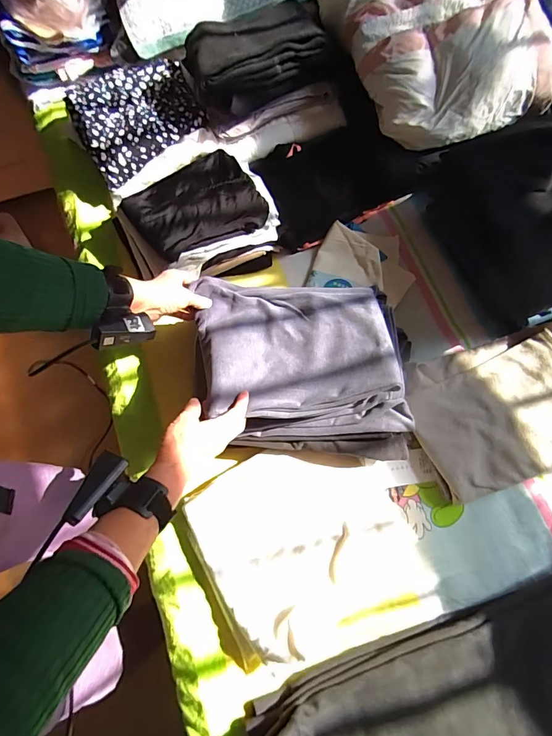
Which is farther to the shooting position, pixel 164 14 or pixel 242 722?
pixel 164 14

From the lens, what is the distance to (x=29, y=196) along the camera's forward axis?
1.667m

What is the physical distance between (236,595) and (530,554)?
467 mm

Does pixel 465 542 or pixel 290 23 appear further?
pixel 290 23

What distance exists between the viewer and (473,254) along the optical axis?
72.1 cm

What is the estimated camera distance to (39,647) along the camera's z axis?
0.265 metres

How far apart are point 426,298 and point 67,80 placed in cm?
97.8

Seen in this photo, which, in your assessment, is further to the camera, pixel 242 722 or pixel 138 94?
pixel 138 94

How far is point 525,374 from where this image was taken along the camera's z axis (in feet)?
2.118

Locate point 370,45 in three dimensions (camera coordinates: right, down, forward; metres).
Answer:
(0.181, -0.613, 0.690)

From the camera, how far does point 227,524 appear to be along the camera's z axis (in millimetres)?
633

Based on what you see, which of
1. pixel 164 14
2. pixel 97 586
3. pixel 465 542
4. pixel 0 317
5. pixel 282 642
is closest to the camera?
pixel 97 586

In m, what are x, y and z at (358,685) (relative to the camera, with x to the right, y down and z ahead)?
(0.118, 0.443, 0.552)

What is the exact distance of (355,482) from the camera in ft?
2.066

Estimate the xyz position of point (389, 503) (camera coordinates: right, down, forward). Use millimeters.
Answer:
(189, 221, 630)

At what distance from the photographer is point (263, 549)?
1.999 ft

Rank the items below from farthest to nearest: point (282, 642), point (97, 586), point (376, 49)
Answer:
point (376, 49) → point (282, 642) → point (97, 586)

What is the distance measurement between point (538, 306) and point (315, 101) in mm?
618

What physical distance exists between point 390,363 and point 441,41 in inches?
24.33

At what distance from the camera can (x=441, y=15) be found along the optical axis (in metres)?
0.693

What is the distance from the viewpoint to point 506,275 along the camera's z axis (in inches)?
26.66

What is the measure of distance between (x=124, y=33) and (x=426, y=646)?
1.323 meters

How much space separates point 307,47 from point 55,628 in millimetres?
931
